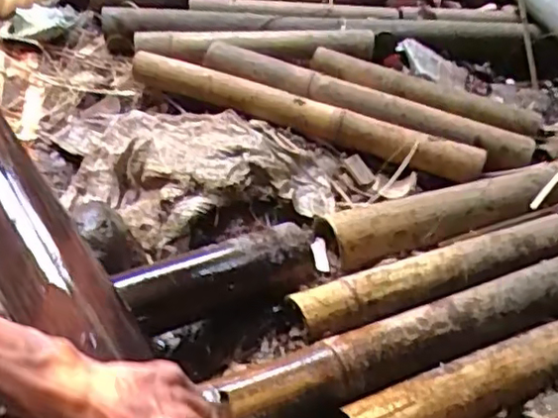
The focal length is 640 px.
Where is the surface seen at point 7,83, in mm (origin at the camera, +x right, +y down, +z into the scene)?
(-477, -221, 1132)

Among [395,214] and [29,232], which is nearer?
[29,232]

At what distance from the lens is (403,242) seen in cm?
78.6

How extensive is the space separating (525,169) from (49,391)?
2.432ft

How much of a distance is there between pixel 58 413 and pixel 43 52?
91.4 centimetres

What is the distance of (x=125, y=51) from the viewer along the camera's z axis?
111.0 cm

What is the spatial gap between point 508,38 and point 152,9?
2.155ft

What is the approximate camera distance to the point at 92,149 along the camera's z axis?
3.125ft

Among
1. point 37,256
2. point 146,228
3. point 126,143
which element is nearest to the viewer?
point 37,256

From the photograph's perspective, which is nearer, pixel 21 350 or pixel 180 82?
pixel 21 350

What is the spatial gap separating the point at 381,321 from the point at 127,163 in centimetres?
44.5

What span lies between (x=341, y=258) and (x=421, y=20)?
1.938 feet

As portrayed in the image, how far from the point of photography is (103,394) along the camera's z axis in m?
0.412

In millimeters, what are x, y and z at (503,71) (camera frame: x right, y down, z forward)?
(423, -258, 1182)

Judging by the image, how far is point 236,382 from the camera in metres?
0.624

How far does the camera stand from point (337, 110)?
961 millimetres

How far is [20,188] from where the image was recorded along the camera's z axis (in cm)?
63.7

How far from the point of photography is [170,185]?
837mm

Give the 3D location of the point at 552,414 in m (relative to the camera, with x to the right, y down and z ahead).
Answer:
(0.279, 0.210, 0.641)

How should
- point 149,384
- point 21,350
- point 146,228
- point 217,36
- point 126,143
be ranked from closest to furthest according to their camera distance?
1. point 21,350
2. point 149,384
3. point 146,228
4. point 126,143
5. point 217,36

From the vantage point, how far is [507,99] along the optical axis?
43.80 inches

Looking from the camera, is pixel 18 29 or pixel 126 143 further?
pixel 18 29

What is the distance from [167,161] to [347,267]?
0.289 m
